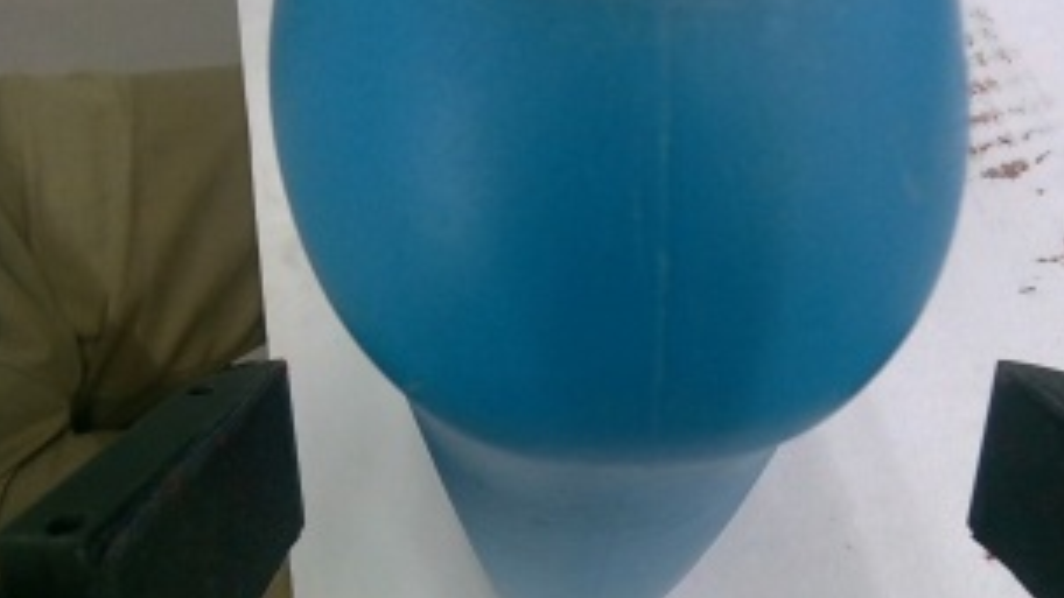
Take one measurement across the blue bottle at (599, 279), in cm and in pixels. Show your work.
Actual span ≈ 4.0 cm
Edge pixels: (323, 279), (932, 279)
Span in the image = 932 - 323 = 609 px
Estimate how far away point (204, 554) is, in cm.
7.2
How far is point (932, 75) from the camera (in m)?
0.05
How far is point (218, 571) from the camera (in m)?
0.07
